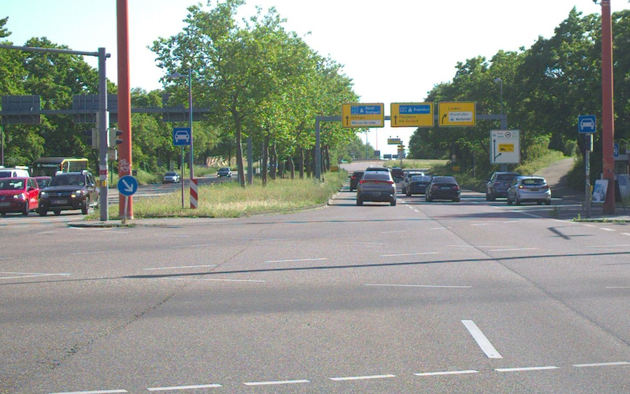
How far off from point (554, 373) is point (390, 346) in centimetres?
201

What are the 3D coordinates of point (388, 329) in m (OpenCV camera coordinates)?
(0.73, 1.30, 14.75)

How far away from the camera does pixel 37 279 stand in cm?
2106

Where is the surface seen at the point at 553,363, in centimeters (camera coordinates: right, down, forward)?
(197, 137, 1234)

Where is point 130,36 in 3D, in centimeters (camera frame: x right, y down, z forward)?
(-591, -508, 4801)

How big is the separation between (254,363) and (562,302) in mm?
6556

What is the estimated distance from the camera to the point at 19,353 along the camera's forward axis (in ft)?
42.3

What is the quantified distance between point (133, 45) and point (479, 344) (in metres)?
35.8

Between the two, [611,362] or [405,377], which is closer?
[405,377]

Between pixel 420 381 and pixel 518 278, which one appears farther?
pixel 518 278

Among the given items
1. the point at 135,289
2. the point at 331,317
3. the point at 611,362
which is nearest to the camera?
the point at 611,362

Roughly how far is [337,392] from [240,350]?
246cm

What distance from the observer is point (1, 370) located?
11993 mm

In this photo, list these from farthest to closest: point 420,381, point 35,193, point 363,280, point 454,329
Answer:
point 35,193 → point 363,280 → point 454,329 → point 420,381

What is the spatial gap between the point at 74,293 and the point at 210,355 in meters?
6.45

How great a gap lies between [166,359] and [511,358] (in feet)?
9.51

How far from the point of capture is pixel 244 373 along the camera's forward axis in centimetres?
1176

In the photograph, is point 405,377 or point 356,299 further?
point 356,299

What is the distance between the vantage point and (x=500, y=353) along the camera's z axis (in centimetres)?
1294

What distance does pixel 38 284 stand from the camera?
20216 mm

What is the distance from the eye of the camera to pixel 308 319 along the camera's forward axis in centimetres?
1565

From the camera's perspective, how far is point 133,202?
4806cm

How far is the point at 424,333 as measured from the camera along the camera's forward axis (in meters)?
14.5
